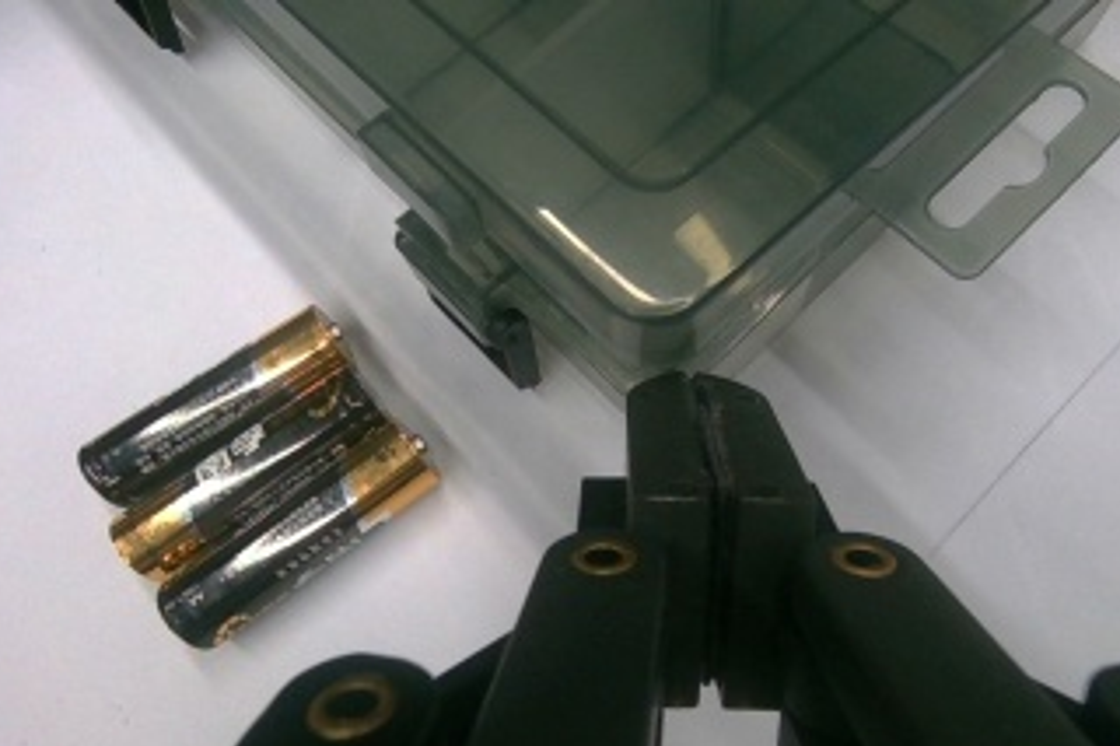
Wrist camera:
Q1. If the arms must not cross, with one working from the image's left and the other from its right, which object goes to the left arm, the black-and-gold battery at <271, 460> or the lid at <652, 124>?
A1. The black-and-gold battery

Q2. Which has fewer pixel columns between it and the image's right edge: the lid at <652, 124> or the black-and-gold battery at <271, 460>?
A2. The lid

